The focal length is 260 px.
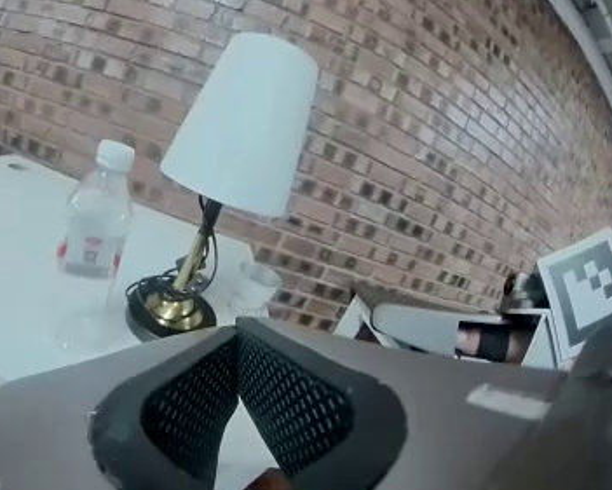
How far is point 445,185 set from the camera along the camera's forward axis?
3.049ft

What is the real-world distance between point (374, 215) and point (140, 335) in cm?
75.5

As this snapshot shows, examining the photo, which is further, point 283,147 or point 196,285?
point 196,285

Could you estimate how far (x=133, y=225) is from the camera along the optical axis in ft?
1.715

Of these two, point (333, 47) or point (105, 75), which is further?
point (333, 47)

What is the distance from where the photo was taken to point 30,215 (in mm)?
320

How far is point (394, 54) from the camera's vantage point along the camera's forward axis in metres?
0.698

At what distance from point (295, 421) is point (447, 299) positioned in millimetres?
1246

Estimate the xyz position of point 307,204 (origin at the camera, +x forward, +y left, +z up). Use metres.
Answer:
(0.791, -0.007, 0.118)

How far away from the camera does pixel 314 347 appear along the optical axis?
9.8cm

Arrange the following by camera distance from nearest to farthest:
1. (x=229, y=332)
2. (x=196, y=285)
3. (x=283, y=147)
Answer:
(x=229, y=332)
(x=283, y=147)
(x=196, y=285)

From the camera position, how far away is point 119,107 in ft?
1.687

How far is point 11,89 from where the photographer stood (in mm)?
362

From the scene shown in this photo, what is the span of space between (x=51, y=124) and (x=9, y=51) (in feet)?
1.009

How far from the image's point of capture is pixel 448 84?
0.793 metres

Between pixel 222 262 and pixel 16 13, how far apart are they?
100.7cm

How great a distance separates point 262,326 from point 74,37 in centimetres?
88.3

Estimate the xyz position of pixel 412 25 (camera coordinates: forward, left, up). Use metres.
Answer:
(0.678, -0.395, 0.667)

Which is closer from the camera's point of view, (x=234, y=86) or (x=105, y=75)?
(x=234, y=86)

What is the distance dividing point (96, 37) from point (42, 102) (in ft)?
0.842

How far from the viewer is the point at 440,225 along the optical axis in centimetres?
98.6

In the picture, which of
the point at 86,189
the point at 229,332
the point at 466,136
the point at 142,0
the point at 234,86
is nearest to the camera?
the point at 229,332

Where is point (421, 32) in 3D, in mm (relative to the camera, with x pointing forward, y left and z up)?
(696, -427, 652)
